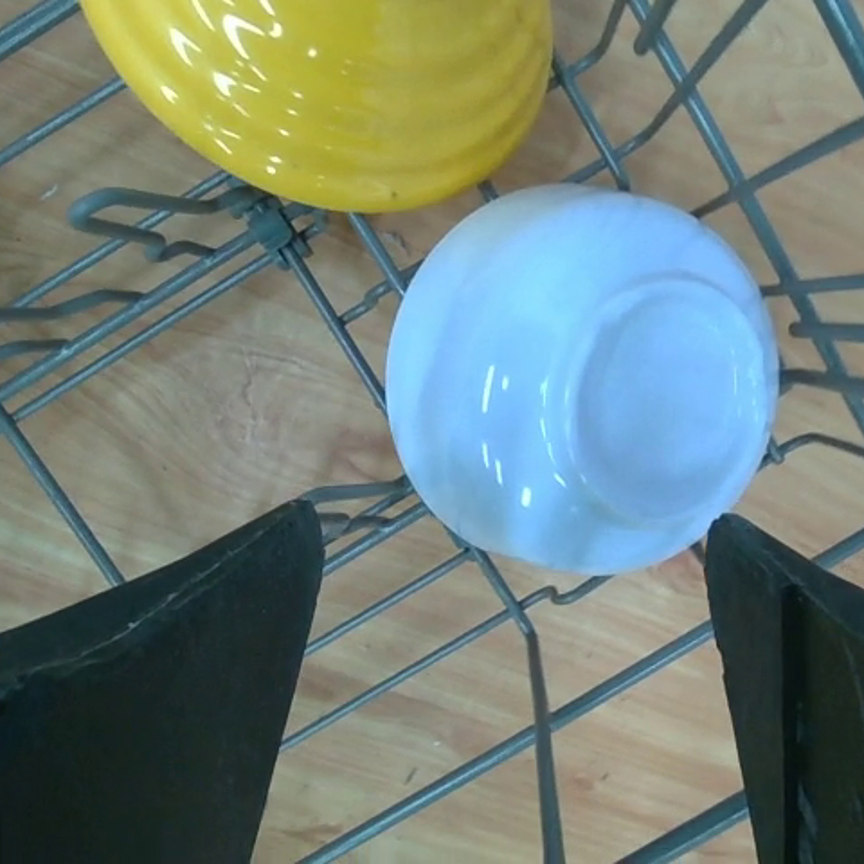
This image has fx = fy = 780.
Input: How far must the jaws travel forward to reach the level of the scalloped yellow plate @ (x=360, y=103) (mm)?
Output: In the gripper's forward direction, the gap from the tips to the scalloped yellow plate @ (x=360, y=103) measures 91 mm.
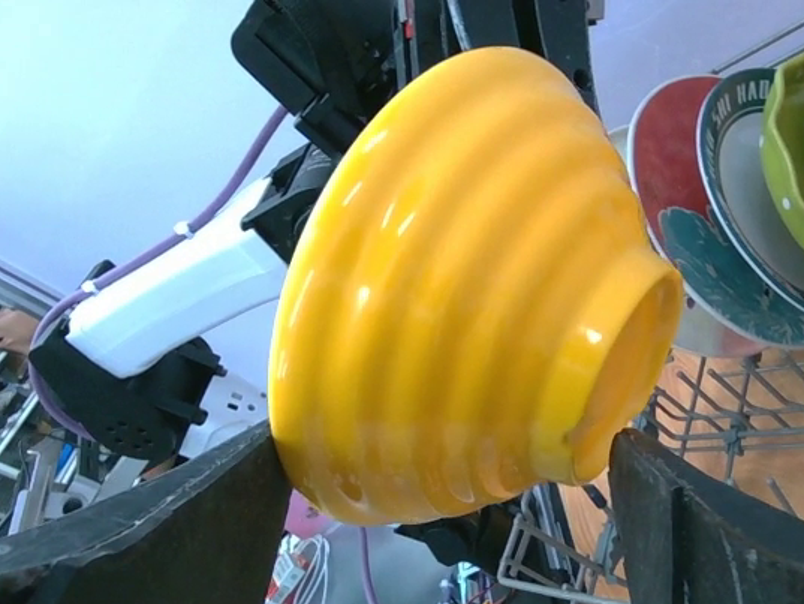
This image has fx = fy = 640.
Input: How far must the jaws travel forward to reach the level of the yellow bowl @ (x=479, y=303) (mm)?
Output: In the gripper's forward direction, the gap from the tips to the yellow bowl @ (x=479, y=303) measures 5 mm.
